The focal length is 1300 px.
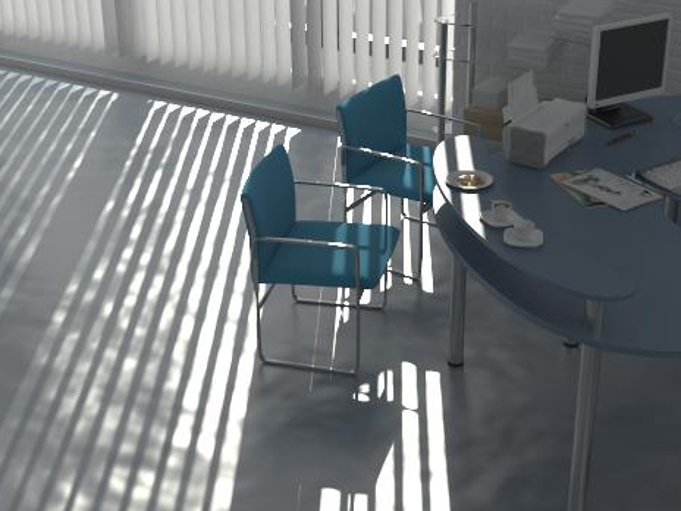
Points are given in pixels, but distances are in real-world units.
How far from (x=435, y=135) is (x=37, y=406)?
306cm

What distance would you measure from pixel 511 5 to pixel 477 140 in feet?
6.42

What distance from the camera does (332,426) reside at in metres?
4.64

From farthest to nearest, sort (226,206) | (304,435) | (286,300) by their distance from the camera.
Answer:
(226,206) → (286,300) → (304,435)

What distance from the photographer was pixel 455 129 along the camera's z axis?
636 cm

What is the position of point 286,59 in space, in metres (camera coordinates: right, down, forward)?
(-0.30, -1.11, 7.34)

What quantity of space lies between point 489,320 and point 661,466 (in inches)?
43.3

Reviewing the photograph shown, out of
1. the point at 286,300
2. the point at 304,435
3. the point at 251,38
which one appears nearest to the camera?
the point at 304,435

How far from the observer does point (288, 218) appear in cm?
516

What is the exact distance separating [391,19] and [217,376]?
8.59 ft

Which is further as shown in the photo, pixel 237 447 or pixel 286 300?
pixel 286 300

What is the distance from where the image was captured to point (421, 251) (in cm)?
554

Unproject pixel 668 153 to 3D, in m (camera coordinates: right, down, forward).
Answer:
(1.24, -0.39, 4.89)

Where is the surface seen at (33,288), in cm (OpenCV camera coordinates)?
(-131, 14, 557)

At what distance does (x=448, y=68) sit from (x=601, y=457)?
9.63ft

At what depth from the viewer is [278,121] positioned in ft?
23.9

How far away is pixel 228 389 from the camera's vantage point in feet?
15.9

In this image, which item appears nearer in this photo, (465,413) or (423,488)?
(423,488)

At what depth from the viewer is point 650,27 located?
198 inches

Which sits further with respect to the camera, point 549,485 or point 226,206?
point 226,206

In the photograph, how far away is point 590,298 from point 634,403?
1.25 meters

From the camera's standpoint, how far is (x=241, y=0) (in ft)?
24.1

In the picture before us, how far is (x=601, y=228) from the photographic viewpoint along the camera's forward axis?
14.2ft
